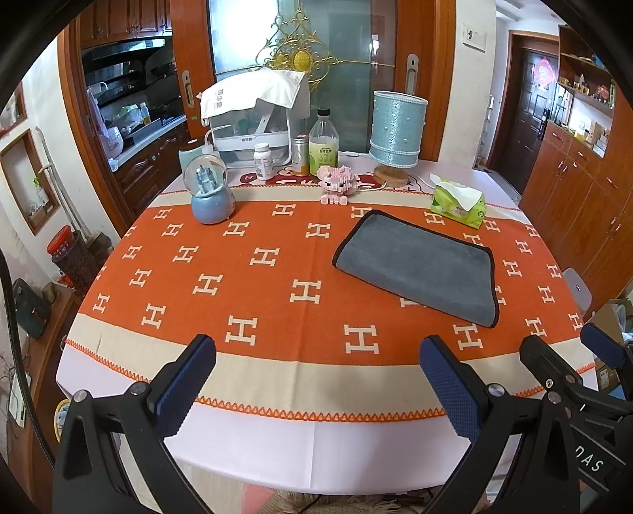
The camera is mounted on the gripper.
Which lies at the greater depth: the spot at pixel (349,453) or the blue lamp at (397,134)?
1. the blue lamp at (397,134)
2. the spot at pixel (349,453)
1.
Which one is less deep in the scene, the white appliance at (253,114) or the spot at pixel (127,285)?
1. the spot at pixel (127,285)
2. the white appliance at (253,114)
1.
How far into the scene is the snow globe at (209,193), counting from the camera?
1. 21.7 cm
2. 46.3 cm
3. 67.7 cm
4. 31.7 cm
2.
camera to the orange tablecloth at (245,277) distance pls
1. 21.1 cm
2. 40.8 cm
2.
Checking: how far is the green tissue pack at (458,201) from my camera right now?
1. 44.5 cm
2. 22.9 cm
1.
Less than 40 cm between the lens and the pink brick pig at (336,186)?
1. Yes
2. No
2.
